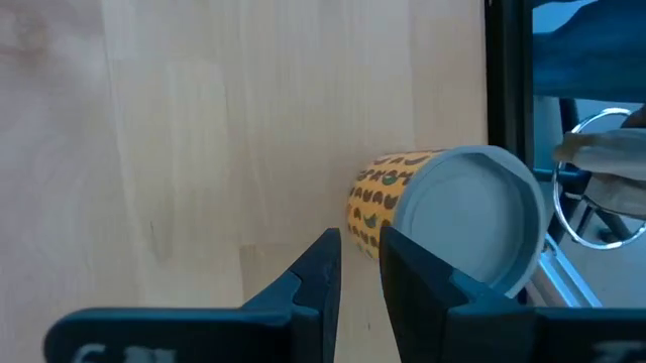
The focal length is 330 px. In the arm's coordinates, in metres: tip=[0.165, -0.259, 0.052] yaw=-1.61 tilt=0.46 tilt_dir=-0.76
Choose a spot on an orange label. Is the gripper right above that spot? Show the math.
Orange label: pixel (381, 194)
Spot straight below the gripper: (308, 220)
Offset right in the image ≈ 0.018 m
Offset up in the image ≈ 0.015 m
Image right, in the arm's axes = (cos(yaw), sin(yaw)) = (cos(-1.61), sin(-1.61)) = (-0.039, -0.999)
Image up, in the arm's axes = (-sin(yaw), cos(yaw)) = (0.999, -0.039)
Move = offset right · image right + offset up · image up = 0.018 · (-0.039, -0.999) + 0.015 · (0.999, -0.039) = (0.014, -0.019) m
New position = tip + move = (0.165, -0.259) + (0.014, -0.019) = (0.179, -0.278) m
Distance to move = √(0.014² + (-0.019)²) = 0.024 m
Lined up (within 0.02 m)? 0.024 ≥ 0.02, so no
